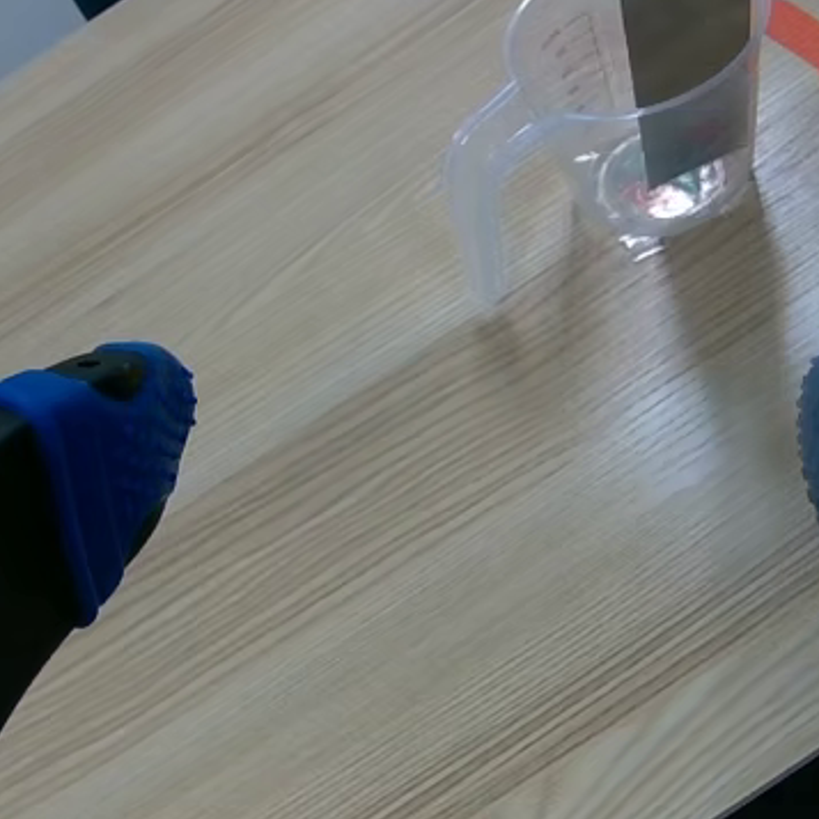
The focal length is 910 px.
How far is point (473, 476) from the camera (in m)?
0.346
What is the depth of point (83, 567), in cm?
9.7
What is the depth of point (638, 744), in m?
0.281
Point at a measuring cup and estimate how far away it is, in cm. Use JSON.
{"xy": [593, 120], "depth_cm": 30.1}
